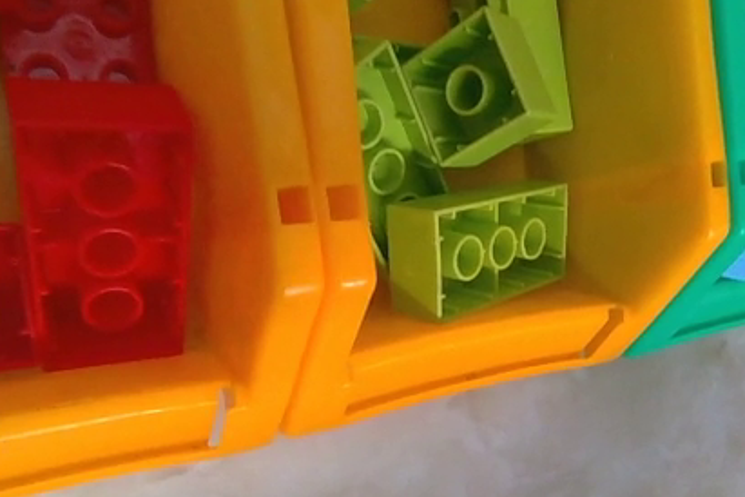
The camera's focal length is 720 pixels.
[request] Which half of the frame is the better place to drop a tool that must not touch the part of the orange plastic bin at pixel <640, 160>, right or left?
[reply] left
[request] Which way, right or left, should the robot turn its wrist to bring the orange plastic bin at pixel <640, 160> to the middle of the picture?
[reply] right
